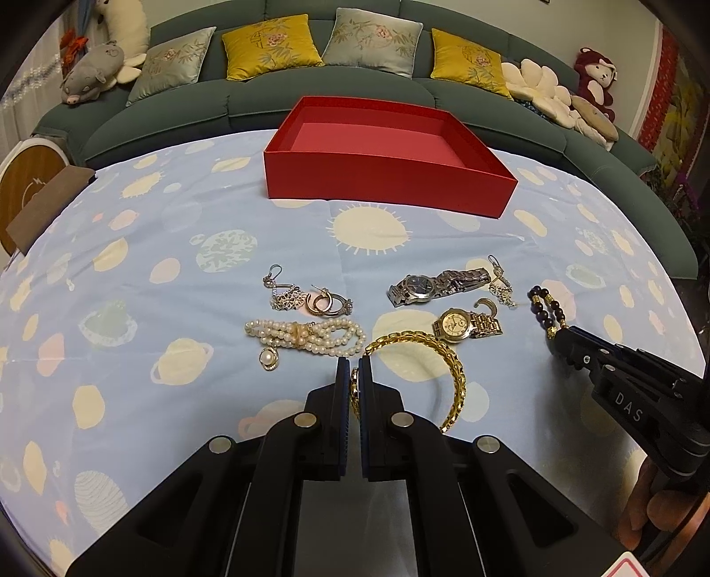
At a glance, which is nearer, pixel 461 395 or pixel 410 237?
pixel 461 395

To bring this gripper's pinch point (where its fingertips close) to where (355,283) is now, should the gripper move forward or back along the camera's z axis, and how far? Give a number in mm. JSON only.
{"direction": "forward", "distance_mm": 58}

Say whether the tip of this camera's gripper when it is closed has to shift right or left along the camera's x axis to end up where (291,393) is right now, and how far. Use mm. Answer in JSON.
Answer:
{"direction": "left", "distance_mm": 35}

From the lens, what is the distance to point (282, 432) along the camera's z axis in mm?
72

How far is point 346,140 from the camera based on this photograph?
13.25 inches

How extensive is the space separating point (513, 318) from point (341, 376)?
0.145m

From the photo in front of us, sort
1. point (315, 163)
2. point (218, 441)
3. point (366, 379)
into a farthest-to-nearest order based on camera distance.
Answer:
1. point (315, 163)
2. point (366, 379)
3. point (218, 441)

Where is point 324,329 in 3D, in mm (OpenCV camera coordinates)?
(-19, 18, 159)

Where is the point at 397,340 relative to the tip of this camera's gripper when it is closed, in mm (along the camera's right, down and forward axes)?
(22, -12, 15)

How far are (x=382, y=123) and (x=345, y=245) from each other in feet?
0.986

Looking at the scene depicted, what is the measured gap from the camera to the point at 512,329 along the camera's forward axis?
6.94 inches

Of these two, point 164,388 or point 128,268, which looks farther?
point 128,268

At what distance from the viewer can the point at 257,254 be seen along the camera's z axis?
197 millimetres

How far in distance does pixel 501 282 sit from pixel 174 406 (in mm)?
248

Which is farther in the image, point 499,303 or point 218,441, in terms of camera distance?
point 499,303

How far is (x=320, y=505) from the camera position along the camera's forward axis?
10.4 cm

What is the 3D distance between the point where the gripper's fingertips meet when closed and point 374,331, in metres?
0.041

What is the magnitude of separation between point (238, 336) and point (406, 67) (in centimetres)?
132.4

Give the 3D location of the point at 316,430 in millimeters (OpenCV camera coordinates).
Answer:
(-12, 40, 76)

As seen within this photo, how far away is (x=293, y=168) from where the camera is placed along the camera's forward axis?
21.4 cm

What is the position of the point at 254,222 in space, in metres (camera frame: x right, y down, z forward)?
(-0.088, -0.066, 0.219)

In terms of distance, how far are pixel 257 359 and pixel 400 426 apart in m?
0.101

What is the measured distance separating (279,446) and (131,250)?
0.241 m

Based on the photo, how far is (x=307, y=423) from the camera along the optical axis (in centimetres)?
7.6

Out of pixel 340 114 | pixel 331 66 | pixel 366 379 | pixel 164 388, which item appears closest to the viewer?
pixel 366 379

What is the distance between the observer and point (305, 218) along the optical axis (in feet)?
0.740

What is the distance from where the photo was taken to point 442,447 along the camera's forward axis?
0.214 feet
